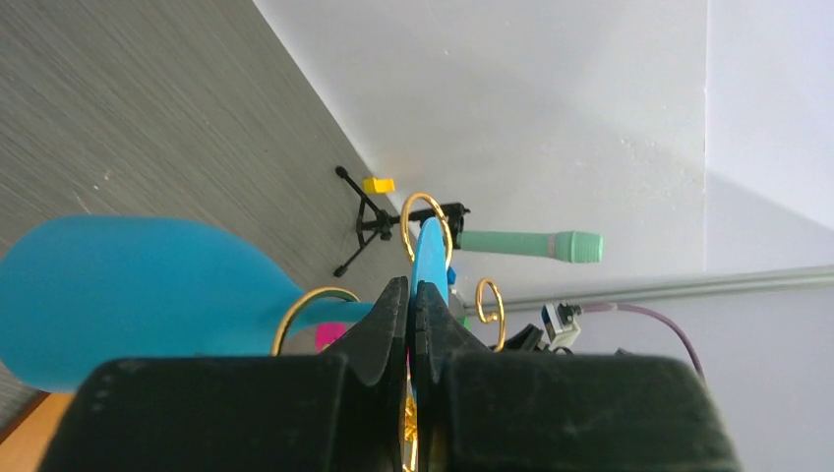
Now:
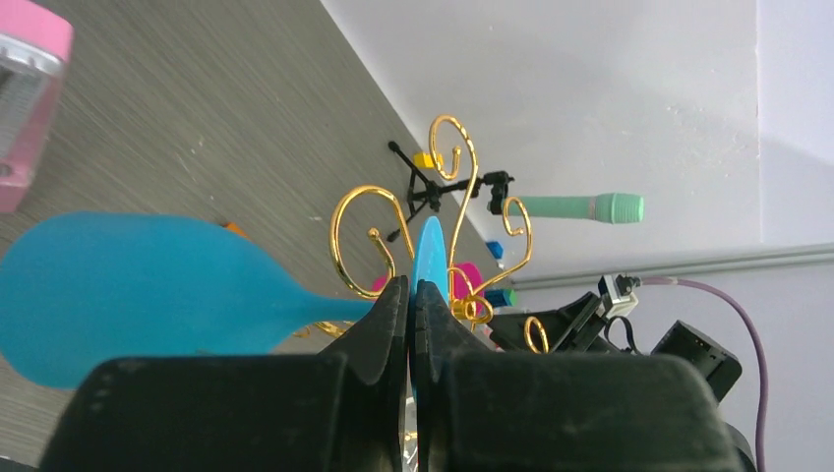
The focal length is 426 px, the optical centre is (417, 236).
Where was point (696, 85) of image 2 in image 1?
[649, 119]
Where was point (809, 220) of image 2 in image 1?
[747, 250]
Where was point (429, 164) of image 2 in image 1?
[379, 189]
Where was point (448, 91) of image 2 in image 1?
[401, 115]
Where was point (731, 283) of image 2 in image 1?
[673, 309]
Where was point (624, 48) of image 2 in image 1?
[580, 80]
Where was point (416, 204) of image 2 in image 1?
[366, 234]
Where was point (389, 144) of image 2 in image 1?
[337, 169]
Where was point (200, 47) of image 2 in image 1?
[107, 62]
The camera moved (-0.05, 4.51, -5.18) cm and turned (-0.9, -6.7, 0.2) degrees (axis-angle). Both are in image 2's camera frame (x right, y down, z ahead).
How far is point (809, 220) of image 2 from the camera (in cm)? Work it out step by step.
Same point in image 1: (747, 250)
Lens distortion: small
Corrected for the turn = (747, 250) rotated by (0.9, 6.7, -0.2) degrees = (835, 243)
Disparity in x = 835 − 809 = 26 px
Pixels from centre = 835 − 417 = 418 px
Depth = (focal length × move right − pixels from centre × move ahead) / disparity = (426 × (-0.05) − 418 × (-5.18)) / 26 = (-21.3 − (-2165.24)) / 26 = 2143.94 / 26 = 82.5 cm
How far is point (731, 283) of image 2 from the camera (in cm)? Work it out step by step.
Same point in image 1: (673, 309)
Lens distortion: small
Corrected for the turn = (673, 309) rotated by (0.9, 6.7, -0.2) degrees = (746, 307)
Disparity in y = 307 − 283 = 24 px
Pixels from centre = 307 − 236 = 71 px
Depth = (focal length × move down − pixels from centre × move ahead) / disparity = (426 × 4.51 − 71 × (-5.18)) / 24 = (1921.26 − (-367.78)) / 24 = 2289.04 / 24 = 95.4 cm
